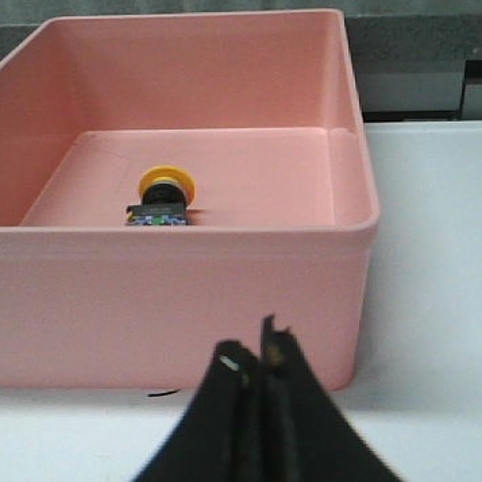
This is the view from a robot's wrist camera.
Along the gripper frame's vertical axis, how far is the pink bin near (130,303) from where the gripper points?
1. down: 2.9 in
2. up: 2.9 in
1. down: 2.9 in

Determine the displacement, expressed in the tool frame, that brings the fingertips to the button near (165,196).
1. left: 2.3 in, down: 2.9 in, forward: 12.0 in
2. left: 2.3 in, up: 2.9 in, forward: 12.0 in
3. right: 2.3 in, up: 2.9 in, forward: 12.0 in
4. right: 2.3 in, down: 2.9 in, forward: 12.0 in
1. left: 2.3 in, down: 2.9 in, forward: 12.0 in

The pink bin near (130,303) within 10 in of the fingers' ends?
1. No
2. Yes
2. Yes

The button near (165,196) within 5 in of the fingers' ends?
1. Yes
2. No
2. No

